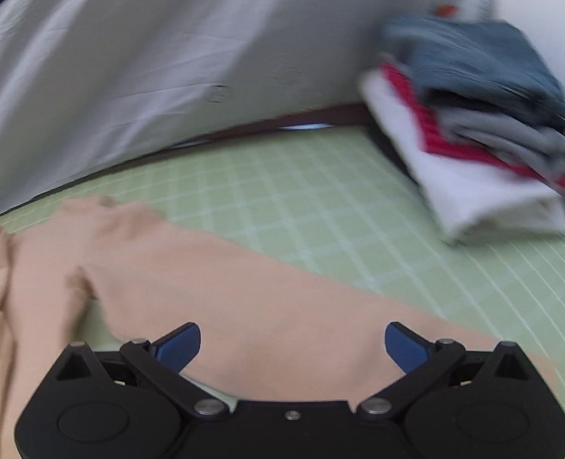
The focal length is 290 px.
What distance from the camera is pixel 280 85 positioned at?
37.9cm

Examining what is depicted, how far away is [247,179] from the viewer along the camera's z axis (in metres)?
0.34

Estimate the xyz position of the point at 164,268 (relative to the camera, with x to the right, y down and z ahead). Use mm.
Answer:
(-103, 32, 231)

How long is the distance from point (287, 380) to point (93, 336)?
15.3cm

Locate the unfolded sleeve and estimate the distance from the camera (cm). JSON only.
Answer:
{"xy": [289, 295], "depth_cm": 20.6}

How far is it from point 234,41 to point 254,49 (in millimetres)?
30

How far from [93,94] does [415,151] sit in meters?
0.44

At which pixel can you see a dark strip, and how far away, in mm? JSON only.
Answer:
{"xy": [251, 128], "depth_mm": 441}

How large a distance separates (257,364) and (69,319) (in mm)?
147

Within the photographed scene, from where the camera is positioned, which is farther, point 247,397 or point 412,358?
point 247,397

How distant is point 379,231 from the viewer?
26.1 centimetres

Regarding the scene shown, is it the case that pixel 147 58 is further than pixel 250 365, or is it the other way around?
pixel 147 58

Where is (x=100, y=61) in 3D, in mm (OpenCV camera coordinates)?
(-258, -244, 290)

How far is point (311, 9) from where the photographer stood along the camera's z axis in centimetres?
30.4

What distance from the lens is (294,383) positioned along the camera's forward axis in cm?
15.3

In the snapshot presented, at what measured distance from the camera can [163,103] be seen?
34.9cm

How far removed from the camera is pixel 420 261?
22.9cm

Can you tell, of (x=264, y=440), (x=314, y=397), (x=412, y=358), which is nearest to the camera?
(x=264, y=440)

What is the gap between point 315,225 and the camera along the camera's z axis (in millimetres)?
270
